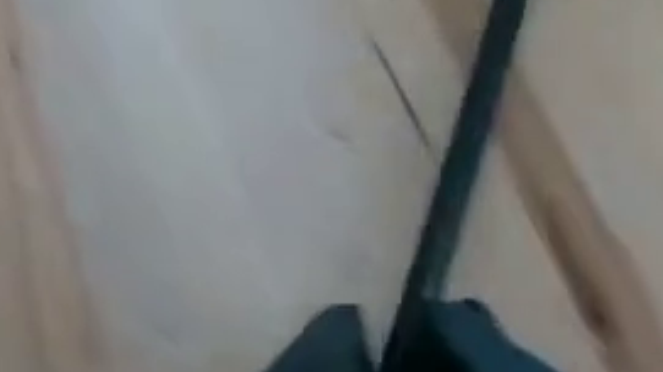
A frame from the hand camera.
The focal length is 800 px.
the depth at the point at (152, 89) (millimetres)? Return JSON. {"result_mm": 101}
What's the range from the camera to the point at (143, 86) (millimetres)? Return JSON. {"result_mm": 101}
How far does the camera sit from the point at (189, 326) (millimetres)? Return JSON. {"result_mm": 93}
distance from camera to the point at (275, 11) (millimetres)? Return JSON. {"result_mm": 104}
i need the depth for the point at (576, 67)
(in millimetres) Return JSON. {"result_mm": 104}
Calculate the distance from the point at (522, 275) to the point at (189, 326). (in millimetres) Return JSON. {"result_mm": 40}
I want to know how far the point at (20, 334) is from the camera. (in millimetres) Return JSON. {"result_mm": 93}
